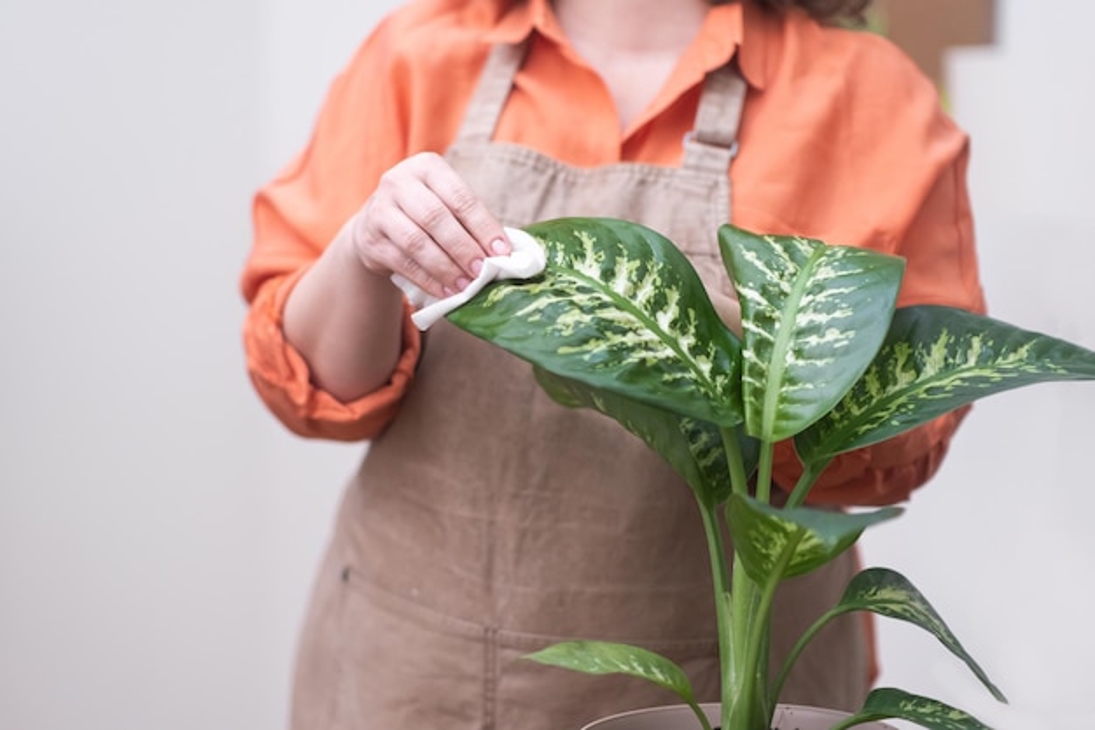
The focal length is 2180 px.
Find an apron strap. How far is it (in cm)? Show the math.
Position in the image: (716, 121)
Edge pixels: (704, 170), (732, 63)
Apparent size = √((732 - 704)² + (170 - 63)²) = 111 px
Physical size ≈ 8.2 cm
Depth = focal length × physical size / apparent size = 2180 × 8.2 / 111 = 161.0 cm
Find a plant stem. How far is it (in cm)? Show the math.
Position in the image: (800, 650)
Edge pixels: (772, 692), (833, 610)
Apparent size = √((833 - 772)² + (692 - 610)²) = 102 px
Physical size ≈ 6.1 cm
Depth = focal length × physical size / apparent size = 2180 × 6.1 / 102 = 130.4 cm
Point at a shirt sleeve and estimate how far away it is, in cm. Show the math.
Position in the image: (306, 237)
Edge pixels: (296, 433), (383, 23)
Apparent size = √((383 - 296)² + (433 - 23)²) = 419 px
Physical size ≈ 32.1 cm
Depth = focal length × physical size / apparent size = 2180 × 32.1 / 419 = 167.0 cm
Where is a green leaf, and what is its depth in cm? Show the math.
Position in the image: (616, 321)
Edge pixels: (497, 282), (735, 370)
Apparent size = √((735 - 497)² + (370 - 282)²) = 254 px
Physical size ≈ 14.5 cm
Depth = focal length × physical size / apparent size = 2180 × 14.5 / 254 = 124.4 cm
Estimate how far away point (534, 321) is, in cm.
123.6
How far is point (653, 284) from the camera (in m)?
1.266
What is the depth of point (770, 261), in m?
1.287
